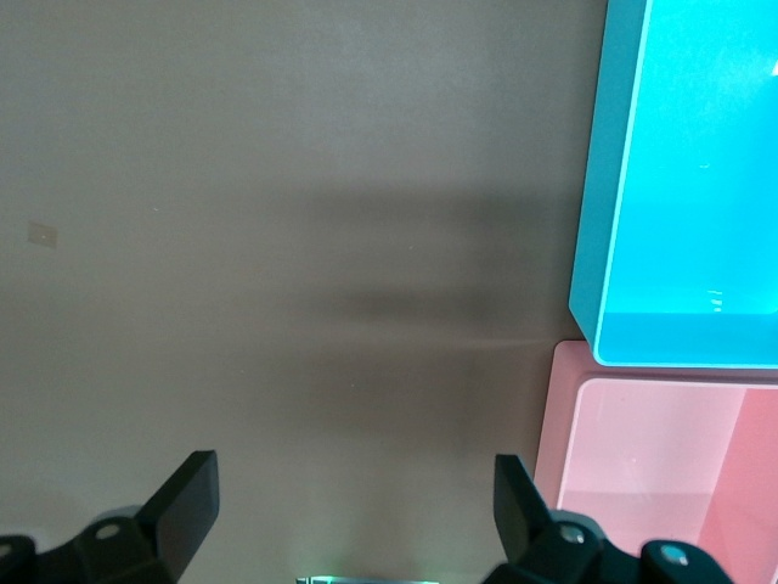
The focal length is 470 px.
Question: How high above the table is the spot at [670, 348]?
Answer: approximately 0.075 m

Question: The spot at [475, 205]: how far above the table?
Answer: approximately 0.000 m

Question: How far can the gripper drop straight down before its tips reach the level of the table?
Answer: approximately 0.337 m

